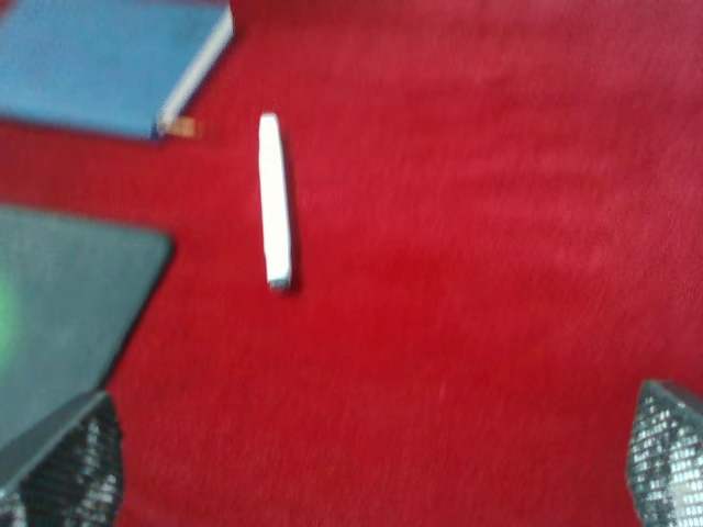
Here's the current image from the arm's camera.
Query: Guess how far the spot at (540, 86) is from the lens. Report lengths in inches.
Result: It's roughly 20.3 inches from the lens.
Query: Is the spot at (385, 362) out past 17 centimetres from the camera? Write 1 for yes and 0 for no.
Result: 1
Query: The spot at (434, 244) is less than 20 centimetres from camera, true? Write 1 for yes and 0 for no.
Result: 0
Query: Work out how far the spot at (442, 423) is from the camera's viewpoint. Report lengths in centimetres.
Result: Estimated at 36.6 centimetres.
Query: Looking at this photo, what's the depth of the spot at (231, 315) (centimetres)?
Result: 42.0 centimetres or so.
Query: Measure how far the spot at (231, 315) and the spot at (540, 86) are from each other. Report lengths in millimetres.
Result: I get 293 millimetres.
